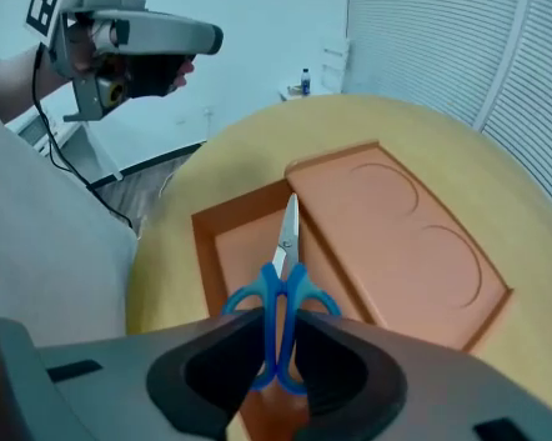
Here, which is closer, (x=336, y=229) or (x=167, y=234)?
(x=336, y=229)

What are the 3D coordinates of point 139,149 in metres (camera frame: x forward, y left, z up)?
(1.629, 1.390, 0.716)

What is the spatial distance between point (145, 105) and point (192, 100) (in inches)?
16.93

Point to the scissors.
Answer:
(281, 285)

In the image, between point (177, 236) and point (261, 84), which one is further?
point (261, 84)

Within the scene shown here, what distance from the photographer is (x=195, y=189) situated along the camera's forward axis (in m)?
0.332

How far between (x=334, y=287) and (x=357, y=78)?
5.074 feet

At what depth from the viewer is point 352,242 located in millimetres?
162

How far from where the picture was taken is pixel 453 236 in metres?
0.147

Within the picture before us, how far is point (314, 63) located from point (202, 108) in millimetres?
1076

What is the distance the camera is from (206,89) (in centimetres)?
139.2

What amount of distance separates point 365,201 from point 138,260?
330 millimetres

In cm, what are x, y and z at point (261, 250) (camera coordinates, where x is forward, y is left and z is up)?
(24.2, 1.9, -3.9)

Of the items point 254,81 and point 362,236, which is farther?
point 254,81

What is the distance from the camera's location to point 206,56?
3.859 feet

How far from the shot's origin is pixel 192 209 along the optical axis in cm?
30.4

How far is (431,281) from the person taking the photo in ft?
0.427

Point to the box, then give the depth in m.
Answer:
(229, 241), 0.255 m

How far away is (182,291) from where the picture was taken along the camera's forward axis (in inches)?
8.94
